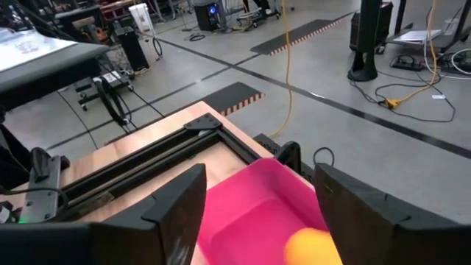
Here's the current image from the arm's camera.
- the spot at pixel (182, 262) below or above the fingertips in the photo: below
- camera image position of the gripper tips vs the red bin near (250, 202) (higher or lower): higher
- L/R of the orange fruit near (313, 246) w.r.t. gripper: right
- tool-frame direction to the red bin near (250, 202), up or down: down
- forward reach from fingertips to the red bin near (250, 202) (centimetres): 16.7
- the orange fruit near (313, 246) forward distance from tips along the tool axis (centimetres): 7.1
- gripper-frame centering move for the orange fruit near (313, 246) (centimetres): right: 5.6, down: 11.4
